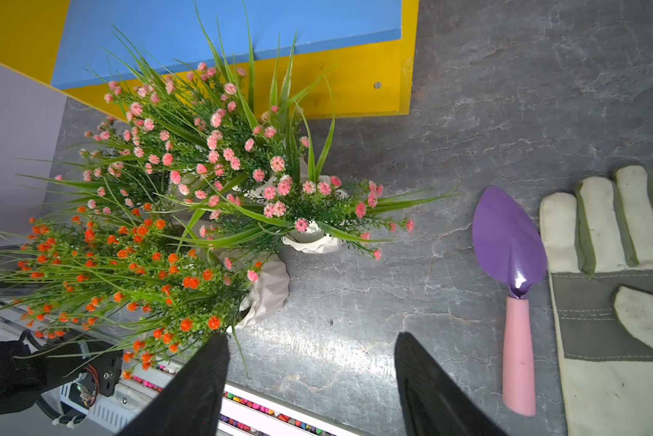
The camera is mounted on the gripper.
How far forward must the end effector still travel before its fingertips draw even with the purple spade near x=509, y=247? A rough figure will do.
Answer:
15 cm
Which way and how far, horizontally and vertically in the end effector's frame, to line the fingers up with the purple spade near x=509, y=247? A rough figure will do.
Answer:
right by 20 cm, then down by 6 cm
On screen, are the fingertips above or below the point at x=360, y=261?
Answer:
below
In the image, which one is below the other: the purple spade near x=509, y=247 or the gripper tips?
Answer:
the gripper tips
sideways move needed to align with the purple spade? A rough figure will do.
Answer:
right by 20 cm
